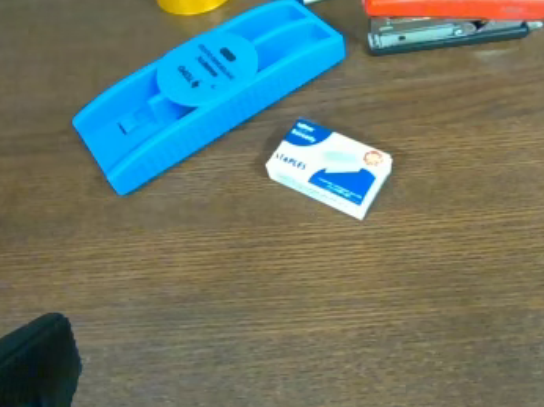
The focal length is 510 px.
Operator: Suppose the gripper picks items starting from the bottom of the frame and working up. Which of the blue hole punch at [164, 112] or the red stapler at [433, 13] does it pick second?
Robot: The red stapler
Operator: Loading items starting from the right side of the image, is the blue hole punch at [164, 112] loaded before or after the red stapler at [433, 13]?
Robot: After
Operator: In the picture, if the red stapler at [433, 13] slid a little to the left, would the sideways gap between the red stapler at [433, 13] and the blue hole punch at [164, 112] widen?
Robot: No
